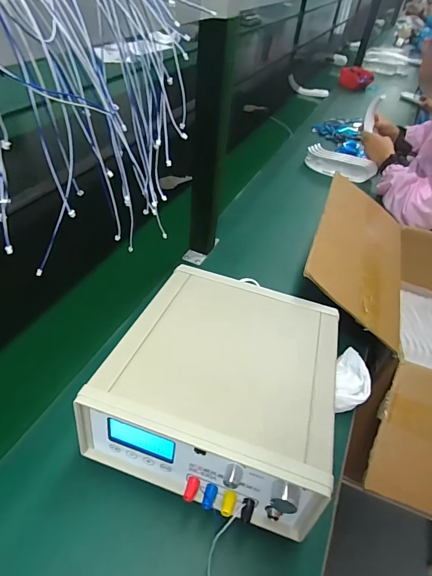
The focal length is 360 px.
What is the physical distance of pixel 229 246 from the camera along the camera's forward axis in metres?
0.793

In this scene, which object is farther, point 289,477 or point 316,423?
point 316,423

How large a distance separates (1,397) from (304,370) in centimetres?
45.2

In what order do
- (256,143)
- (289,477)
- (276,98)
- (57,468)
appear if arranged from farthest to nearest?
(276,98), (256,143), (57,468), (289,477)

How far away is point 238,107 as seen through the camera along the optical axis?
4.636 ft

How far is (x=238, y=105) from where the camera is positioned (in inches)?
55.41

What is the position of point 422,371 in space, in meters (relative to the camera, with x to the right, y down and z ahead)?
(0.302, 0.122, 0.525)

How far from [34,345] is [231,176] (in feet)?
2.247

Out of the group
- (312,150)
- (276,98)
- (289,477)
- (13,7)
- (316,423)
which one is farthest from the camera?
(276,98)

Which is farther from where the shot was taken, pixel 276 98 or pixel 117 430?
pixel 276 98

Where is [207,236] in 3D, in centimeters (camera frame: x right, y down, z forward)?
(-1.8, -10.2, 71.1)

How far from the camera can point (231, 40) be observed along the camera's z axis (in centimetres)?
48.7

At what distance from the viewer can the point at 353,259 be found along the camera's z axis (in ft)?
2.111

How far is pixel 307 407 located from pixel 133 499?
0.769 ft

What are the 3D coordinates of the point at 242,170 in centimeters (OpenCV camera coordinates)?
(7.8, -34.2, 104.6)

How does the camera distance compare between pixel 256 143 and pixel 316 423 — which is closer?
pixel 316 423

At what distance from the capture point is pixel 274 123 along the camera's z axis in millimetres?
1317

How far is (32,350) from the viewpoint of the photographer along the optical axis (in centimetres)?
58.9

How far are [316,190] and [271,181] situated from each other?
0.149m

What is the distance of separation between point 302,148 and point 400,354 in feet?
2.763

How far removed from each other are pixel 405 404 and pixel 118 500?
0.420 metres

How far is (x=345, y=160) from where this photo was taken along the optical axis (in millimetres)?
1018

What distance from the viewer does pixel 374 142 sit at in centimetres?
102.1
